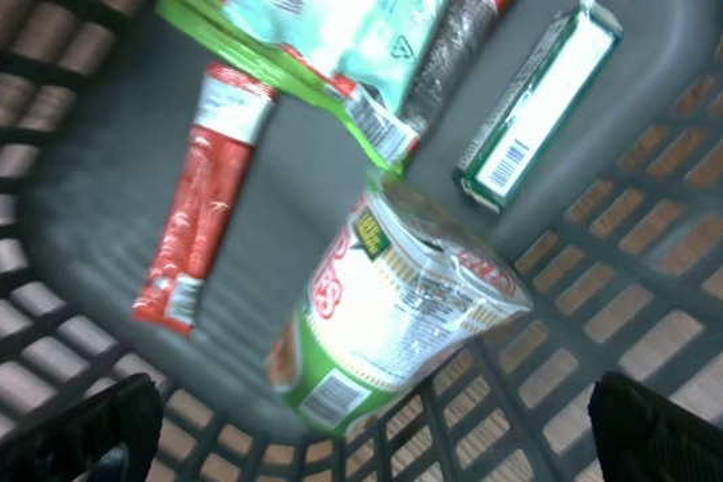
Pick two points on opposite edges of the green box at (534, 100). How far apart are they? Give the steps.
Actual span ≈ 2.9 cm
Edge pixels: (510, 85), (563, 120)
Span in the image = √((563 - 510)² + (120 - 85)²) = 64 px
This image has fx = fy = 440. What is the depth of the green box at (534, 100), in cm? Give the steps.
Distance from the camera = focal length · actual span / span in the image = 440 · 2.9 / 64 = 19.9 cm
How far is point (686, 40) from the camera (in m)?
0.214
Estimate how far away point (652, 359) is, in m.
0.132
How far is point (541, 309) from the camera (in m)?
0.188
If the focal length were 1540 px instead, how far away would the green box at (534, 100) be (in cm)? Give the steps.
Distance from the camera = focal length · actual span / span in the image = 1540 · 2.9 / 64 = 69.8 cm
